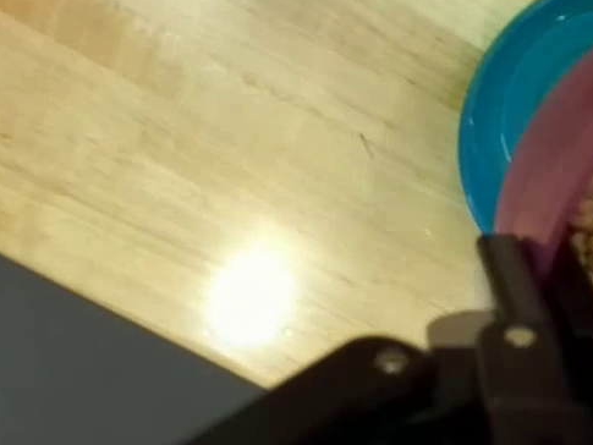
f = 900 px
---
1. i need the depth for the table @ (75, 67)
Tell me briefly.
From the lens, the table @ (75, 67) is about 14.6 in away.
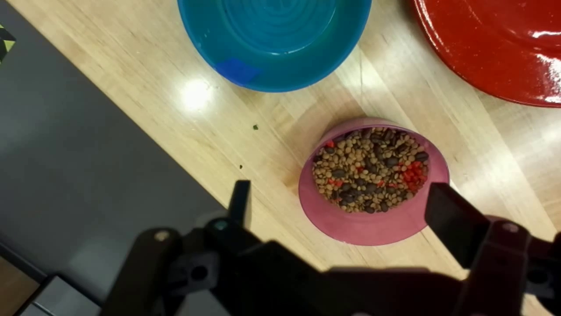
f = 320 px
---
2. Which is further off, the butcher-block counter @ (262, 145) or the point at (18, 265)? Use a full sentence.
When the butcher-block counter @ (262, 145) and the point at (18, 265) are compared by camera distance, the farther is the point at (18, 265).
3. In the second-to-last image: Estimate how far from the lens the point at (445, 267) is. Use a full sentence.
Looking through the camera, the point at (445, 267) is about 14.9 in away.
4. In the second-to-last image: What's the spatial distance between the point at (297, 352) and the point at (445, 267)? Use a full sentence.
From the point at (297, 352) to the point at (445, 267) it is 3.0 in.
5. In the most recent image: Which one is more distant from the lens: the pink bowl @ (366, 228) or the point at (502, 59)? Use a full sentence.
Of the two, the pink bowl @ (366, 228) and the point at (502, 59), the farther is the pink bowl @ (366, 228).
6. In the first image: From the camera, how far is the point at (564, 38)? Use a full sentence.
Looking through the camera, the point at (564, 38) is about 13.0 in away.
